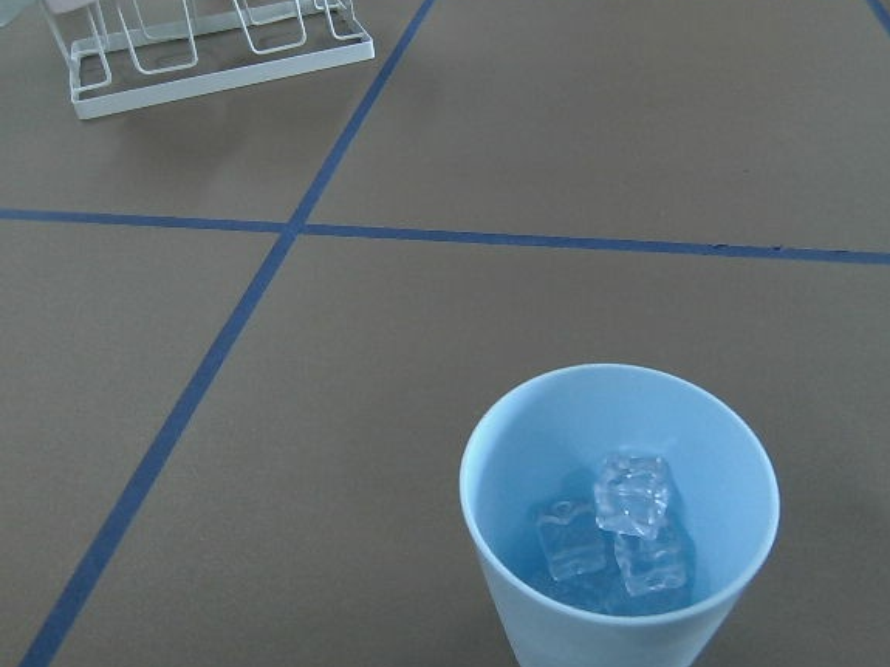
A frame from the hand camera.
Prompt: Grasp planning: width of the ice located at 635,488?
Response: 2.2 centimetres

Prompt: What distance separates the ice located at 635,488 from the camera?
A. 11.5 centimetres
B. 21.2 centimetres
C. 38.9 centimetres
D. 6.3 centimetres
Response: B

